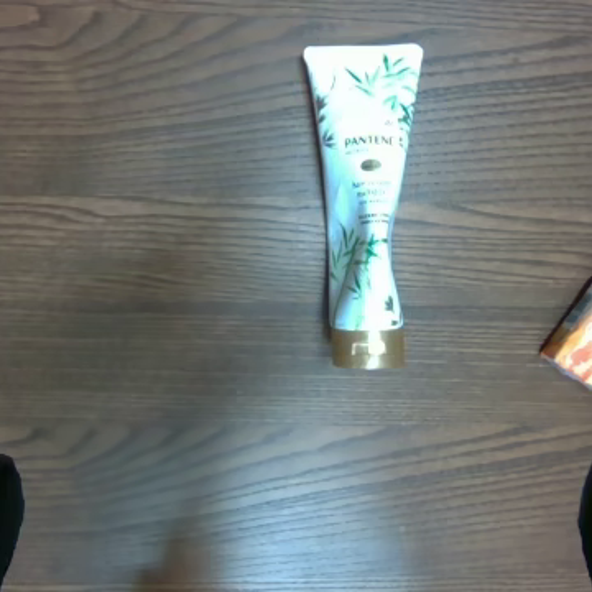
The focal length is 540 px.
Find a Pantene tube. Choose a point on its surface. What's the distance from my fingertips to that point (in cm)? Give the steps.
Where the fingertips would meet: at (284, 486), depth ≈ 9.5 cm
Pantene tube: at (364, 198), depth ≈ 34.1 cm
Ahead = object depth - fingertip depth = 34.1 - 9.5 = 24.6 cm
Right of the fingertips ≈ 4.8 cm
Down from the fingertips ≈ -9.7 cm
Total distance = √(ahead² + right² + down²) = √(24.6² + 4.8² + (-9.7)²) = 26.9 cm
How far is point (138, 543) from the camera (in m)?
0.394
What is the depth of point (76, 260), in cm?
36.8
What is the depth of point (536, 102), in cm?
37.6
